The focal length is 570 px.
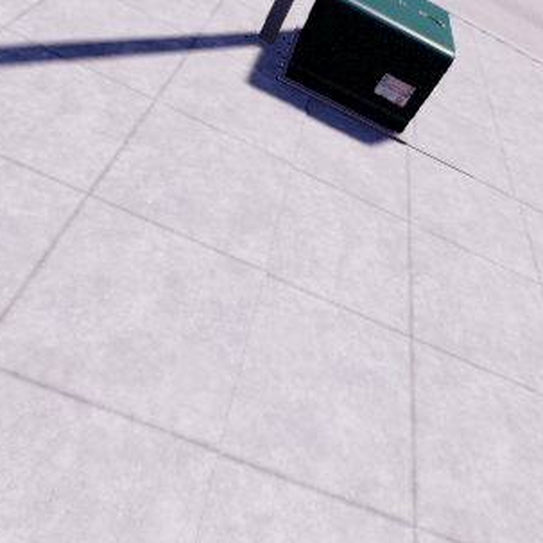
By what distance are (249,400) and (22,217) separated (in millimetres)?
1662

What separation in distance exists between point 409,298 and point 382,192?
1166 millimetres

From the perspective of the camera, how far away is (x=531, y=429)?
405 cm

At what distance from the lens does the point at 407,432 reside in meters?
3.60

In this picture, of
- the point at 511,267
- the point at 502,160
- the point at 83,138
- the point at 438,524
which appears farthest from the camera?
the point at 502,160

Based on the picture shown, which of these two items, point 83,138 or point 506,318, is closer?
point 83,138

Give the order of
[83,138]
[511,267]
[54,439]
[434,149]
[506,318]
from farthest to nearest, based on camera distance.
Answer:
[434,149] > [511,267] > [506,318] > [83,138] > [54,439]

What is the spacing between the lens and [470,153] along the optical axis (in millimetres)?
6269

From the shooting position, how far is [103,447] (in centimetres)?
283

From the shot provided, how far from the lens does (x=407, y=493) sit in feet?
11.0

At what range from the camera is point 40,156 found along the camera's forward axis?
145 inches

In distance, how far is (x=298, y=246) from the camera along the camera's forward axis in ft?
13.8

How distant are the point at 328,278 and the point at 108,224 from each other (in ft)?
5.08

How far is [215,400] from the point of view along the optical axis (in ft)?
10.5

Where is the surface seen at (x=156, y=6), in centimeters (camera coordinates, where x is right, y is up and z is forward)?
(-114, 266, 544)

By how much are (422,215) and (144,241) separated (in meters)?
2.63

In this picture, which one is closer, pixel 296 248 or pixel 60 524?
pixel 60 524

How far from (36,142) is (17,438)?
193cm

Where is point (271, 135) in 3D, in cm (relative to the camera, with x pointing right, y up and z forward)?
(1, 121, 489)

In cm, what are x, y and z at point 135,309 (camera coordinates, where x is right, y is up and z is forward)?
(-75, -18, 332)

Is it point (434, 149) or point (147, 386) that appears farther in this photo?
point (434, 149)

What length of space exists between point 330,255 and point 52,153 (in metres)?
2.05

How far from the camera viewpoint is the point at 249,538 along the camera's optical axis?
2877 millimetres
